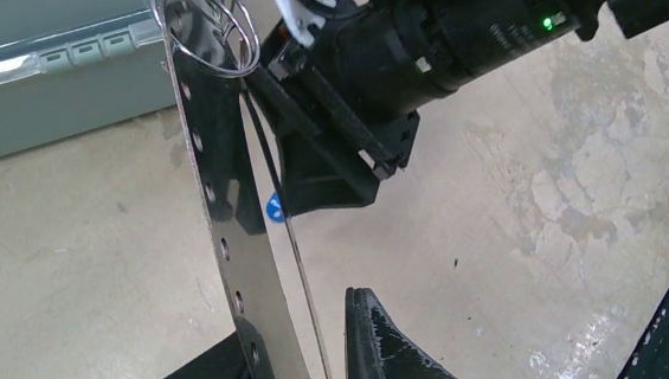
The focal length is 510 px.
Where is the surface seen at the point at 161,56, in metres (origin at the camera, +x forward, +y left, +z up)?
(0.369, 0.123, 0.094)

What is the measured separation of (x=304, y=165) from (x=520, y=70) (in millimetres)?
273

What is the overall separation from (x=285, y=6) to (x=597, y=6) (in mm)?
135

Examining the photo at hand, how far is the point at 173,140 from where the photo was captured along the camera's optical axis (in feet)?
1.424

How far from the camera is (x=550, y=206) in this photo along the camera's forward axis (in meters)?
0.411

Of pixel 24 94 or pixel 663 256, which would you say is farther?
pixel 663 256

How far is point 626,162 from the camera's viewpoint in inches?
16.89

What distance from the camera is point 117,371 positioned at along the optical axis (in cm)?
35.4

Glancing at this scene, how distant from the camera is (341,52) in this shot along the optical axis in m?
0.249

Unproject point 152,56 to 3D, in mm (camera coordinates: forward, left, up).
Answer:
(365, 128, 93)

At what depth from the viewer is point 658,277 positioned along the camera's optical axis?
385mm

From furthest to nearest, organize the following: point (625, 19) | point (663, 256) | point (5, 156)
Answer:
point (5, 156), point (663, 256), point (625, 19)

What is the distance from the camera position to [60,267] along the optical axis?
0.386m

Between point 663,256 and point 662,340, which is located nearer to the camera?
point 662,340

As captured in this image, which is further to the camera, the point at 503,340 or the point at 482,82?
the point at 482,82

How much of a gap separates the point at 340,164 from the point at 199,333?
7.03 inches

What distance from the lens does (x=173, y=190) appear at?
414 millimetres

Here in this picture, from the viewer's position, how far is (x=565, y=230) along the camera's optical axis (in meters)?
0.402

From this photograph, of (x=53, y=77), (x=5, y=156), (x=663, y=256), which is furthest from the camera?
(x=5, y=156)

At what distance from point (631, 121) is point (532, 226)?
0.484 feet

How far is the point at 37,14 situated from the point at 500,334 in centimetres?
37.3

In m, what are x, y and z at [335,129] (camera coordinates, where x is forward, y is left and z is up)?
(0.267, -0.001, 0.031)

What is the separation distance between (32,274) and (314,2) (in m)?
0.296
